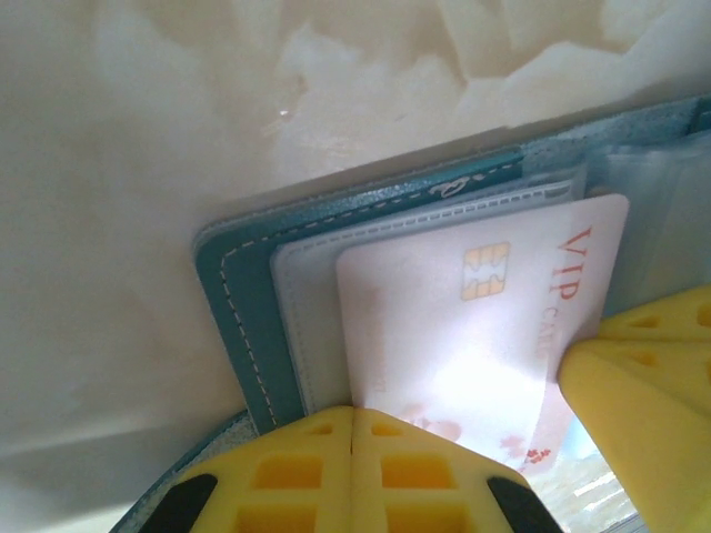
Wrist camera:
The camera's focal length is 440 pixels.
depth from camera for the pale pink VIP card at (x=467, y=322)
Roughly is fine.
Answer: 9 cm
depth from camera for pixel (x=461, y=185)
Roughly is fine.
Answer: 7 cm
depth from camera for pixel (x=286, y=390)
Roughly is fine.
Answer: 8 cm
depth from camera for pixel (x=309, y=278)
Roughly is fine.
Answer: 7 cm
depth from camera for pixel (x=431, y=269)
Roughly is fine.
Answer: 8 cm
